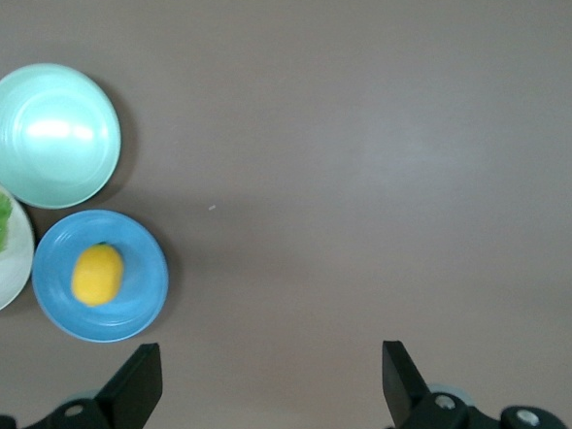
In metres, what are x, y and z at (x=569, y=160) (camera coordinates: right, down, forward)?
(0.411, -0.078, 0.527)

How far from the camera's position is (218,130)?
552 mm

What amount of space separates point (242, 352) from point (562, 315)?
491mm

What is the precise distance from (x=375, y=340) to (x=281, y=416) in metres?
0.194

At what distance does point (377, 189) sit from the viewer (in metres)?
0.548

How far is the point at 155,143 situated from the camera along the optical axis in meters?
0.560

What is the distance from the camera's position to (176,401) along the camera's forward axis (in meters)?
0.603

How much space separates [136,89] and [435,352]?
23.54 inches

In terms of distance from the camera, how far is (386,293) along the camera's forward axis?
56.3 cm

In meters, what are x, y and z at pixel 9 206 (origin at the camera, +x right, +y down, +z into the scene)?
(-0.411, -0.012, 0.564)

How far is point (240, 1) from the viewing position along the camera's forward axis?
20.84 inches

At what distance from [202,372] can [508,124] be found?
592 mm

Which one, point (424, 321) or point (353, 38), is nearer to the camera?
point (353, 38)

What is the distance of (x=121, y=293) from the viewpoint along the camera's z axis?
0.578 m

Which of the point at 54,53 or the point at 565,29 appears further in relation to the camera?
the point at 54,53

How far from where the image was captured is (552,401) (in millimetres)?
567

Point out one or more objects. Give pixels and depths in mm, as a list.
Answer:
- blue plate (144,269): 572 mm
- lemon (97,274): 528 mm

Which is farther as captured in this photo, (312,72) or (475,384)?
(475,384)
